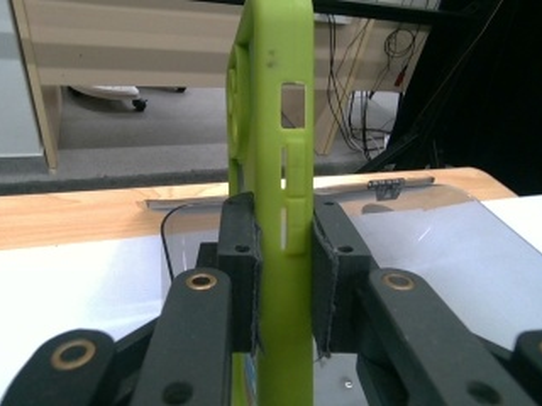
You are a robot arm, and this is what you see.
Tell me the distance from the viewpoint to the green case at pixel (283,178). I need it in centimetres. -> 9.2
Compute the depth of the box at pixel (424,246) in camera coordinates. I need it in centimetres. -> 32.3
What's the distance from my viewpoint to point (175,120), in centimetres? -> 177.4
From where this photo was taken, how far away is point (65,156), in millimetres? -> 1396
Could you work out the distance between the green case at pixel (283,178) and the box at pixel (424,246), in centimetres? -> 26.7
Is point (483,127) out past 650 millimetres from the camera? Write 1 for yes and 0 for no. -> 1
